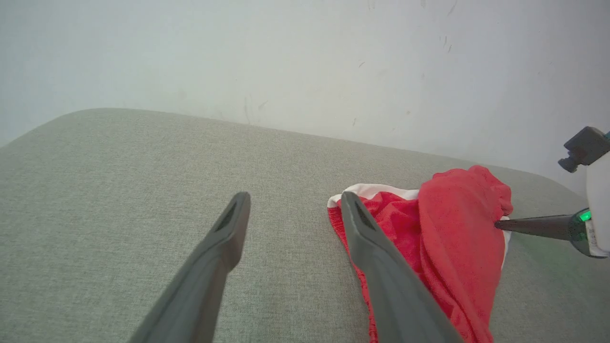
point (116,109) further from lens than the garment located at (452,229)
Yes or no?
yes

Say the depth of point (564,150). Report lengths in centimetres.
66.6 centimetres

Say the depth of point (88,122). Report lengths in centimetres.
33.9 centimetres

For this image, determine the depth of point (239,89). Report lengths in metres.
0.526 metres

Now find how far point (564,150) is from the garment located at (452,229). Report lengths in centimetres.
79.3 centimetres

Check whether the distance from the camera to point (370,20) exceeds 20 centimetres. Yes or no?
yes

